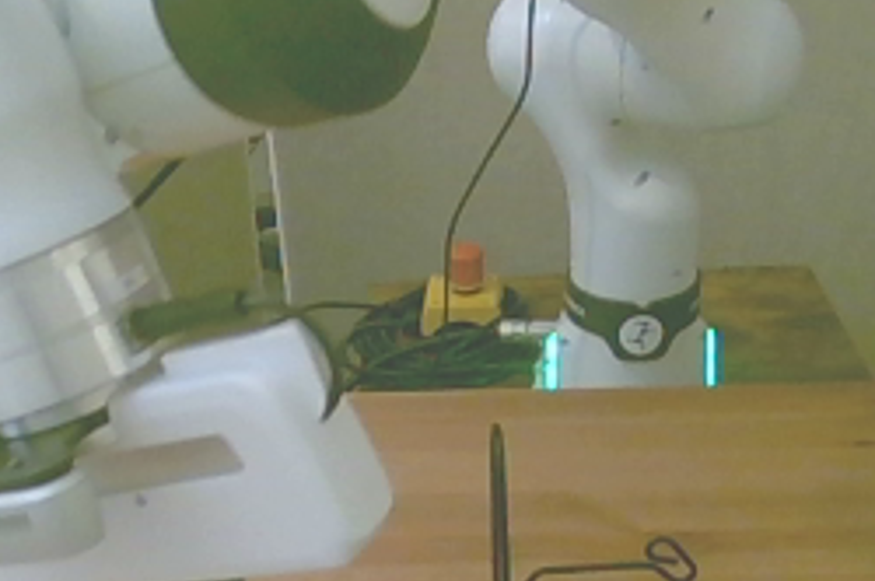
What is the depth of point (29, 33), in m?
0.414
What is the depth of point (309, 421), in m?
0.423
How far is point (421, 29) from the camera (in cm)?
44.3
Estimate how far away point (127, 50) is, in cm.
44.5
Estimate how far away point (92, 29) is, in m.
0.447
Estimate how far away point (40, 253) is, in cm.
42.0
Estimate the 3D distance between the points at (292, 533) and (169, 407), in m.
0.056
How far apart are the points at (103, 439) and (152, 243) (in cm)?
6.8
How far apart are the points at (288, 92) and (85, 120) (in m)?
0.066
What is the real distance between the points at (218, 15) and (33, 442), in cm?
15.0
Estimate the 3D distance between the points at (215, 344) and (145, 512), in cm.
7.3
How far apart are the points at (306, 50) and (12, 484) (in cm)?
18.9
